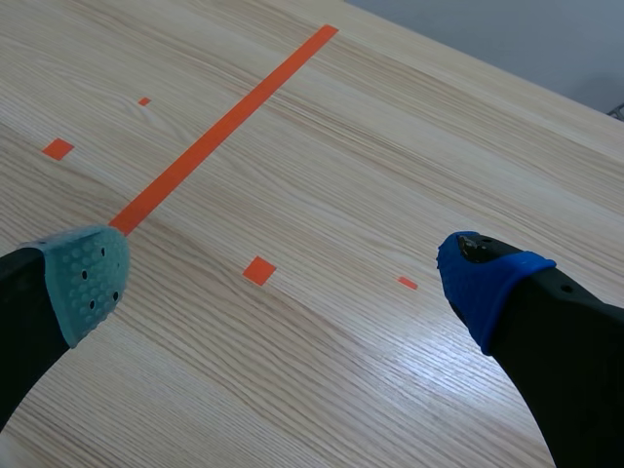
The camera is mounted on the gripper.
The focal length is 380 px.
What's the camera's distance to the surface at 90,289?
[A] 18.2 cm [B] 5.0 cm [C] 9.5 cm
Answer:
[C]
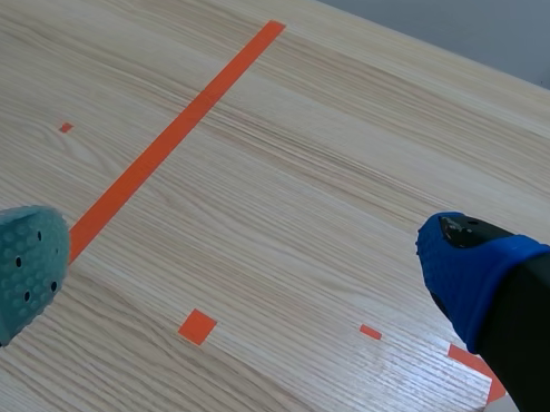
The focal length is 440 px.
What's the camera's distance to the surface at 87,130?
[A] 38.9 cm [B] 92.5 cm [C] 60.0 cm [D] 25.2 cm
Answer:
[A]
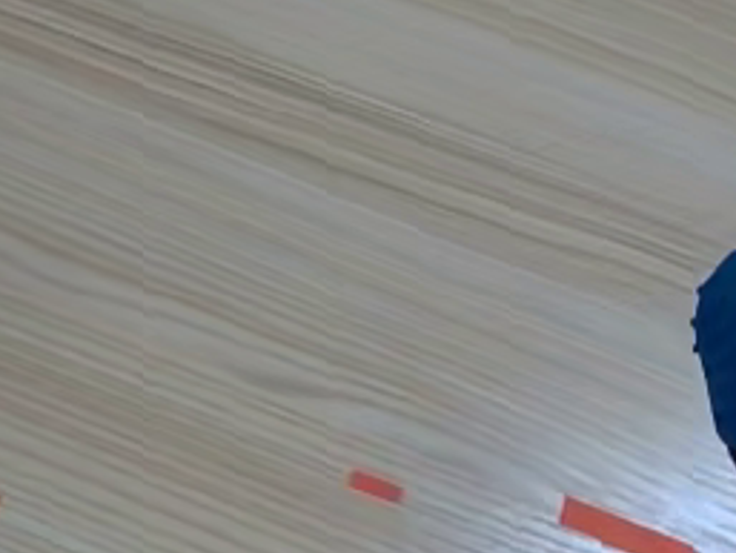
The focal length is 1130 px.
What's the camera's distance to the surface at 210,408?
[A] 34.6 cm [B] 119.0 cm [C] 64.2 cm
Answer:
[A]
